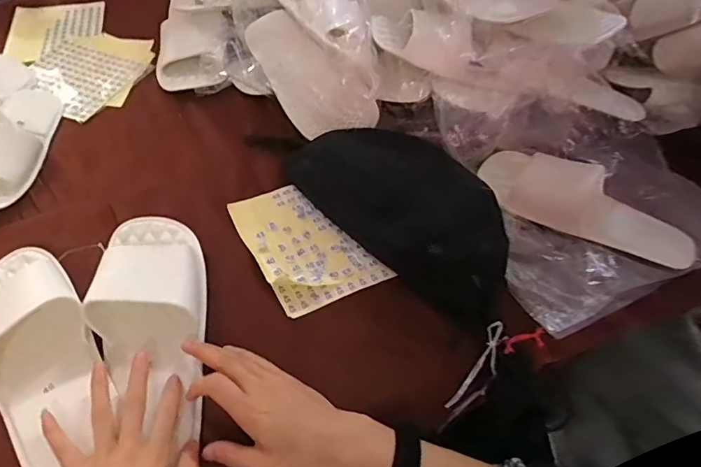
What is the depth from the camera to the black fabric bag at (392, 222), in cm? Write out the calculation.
Edges: (301, 147), (498, 314)
Real size across the view ≈ 29.5 cm
Size in the image = √((498 - 301)² + (314 - 147)²) = 258 px
Focal length ≈ 490 px
Distance = focal length × real size / size in the image = 490 × 29.5 / 258 = 56.0 cm
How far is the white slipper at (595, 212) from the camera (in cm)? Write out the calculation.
Edges: (478, 171), (695, 243)
Real size across the view ≈ 26.5 cm
Size in the image = √((695 - 478)² + (243 - 171)²) = 229 px
Distance = focal length × real size / size in the image = 490 × 26.5 / 229 = 56.7 cm
